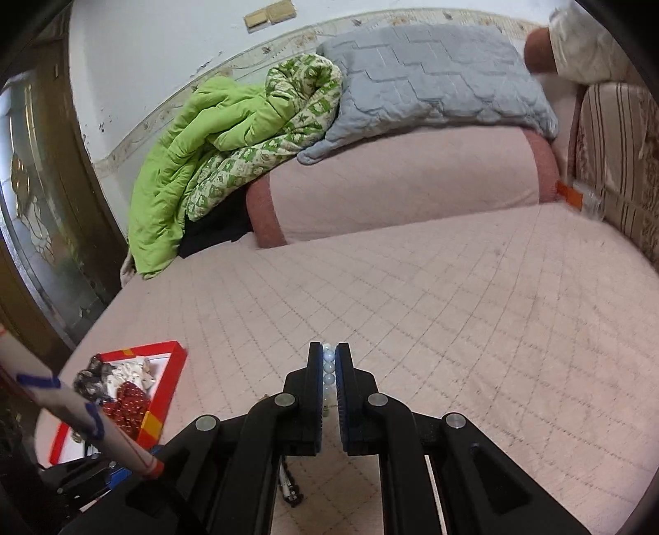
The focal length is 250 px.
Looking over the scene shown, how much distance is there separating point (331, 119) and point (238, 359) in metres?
0.51

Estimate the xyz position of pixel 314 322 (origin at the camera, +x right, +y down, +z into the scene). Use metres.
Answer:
(-0.014, 0.051, 0.325)

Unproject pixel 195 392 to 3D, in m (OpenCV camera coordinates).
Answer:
(-0.165, 0.140, 0.269)

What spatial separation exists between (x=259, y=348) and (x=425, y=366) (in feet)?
0.67

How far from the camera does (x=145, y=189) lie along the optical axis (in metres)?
0.61

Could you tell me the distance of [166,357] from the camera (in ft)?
1.06

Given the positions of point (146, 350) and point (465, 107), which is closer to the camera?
point (146, 350)

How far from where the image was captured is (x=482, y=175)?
1.397 ft

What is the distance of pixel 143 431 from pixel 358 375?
0.27 metres

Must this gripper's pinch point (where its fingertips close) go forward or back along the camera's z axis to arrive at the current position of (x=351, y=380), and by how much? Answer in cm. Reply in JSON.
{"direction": "back", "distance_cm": 3.5}

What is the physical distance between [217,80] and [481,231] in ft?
2.69

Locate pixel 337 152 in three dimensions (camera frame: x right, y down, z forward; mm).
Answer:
(27, -285, 498)

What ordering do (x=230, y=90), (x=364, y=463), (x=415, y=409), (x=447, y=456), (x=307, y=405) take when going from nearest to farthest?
(x=447, y=456)
(x=307, y=405)
(x=364, y=463)
(x=415, y=409)
(x=230, y=90)

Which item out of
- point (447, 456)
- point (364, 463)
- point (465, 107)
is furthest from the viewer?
point (465, 107)

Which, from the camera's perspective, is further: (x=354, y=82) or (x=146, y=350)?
(x=354, y=82)

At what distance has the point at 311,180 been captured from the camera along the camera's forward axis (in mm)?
519

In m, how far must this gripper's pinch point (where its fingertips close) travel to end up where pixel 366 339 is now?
0.16

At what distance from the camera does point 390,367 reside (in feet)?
0.79

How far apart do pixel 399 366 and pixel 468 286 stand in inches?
5.88

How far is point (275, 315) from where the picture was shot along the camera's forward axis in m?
0.36

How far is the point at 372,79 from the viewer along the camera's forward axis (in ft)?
1.35

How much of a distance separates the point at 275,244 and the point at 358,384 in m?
0.54

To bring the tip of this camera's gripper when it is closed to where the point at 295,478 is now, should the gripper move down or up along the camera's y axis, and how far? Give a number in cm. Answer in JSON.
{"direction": "down", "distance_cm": 12.9}

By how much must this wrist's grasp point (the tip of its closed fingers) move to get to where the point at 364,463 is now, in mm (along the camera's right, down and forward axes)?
(31, 111, 36)

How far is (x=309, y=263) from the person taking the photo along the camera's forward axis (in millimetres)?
457

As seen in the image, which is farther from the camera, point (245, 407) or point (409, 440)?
point (245, 407)

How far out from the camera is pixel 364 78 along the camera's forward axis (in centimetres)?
41.6
